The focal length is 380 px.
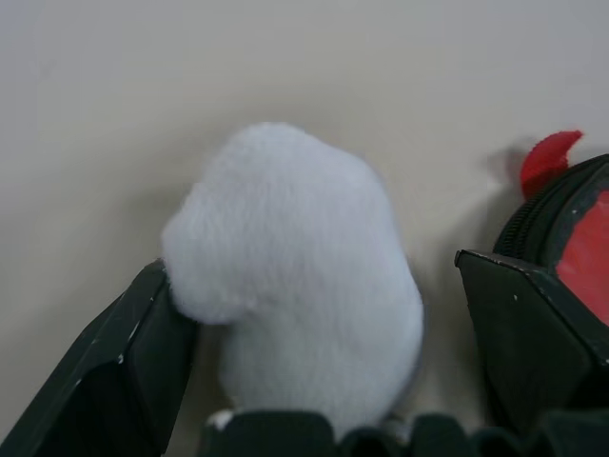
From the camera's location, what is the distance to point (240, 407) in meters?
0.076

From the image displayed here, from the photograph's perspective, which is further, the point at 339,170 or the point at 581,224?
the point at 581,224

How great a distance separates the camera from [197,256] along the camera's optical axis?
2.72 inches

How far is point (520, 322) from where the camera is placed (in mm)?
74

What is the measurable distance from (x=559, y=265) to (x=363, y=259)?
63 millimetres

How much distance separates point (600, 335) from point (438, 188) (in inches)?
2.66

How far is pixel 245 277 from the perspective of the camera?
0.069 m

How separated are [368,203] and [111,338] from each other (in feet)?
0.170

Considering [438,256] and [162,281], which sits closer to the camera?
[162,281]

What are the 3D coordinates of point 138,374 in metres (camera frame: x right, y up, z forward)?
(-0.027, -0.023, 0.061)

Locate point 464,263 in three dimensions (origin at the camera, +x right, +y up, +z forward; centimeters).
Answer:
(4.0, -0.8, 9.4)

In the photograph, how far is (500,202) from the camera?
119mm

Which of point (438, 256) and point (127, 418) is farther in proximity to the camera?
point (438, 256)

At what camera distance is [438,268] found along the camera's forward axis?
0.109 metres

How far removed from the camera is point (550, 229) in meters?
0.098

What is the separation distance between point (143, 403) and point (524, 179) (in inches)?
4.80

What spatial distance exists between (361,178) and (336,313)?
27mm

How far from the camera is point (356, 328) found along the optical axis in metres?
0.069

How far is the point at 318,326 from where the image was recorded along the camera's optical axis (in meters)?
0.069

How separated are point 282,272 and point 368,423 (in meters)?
0.034

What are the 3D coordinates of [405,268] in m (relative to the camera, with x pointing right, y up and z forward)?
(0.021, -0.008, 0.078)
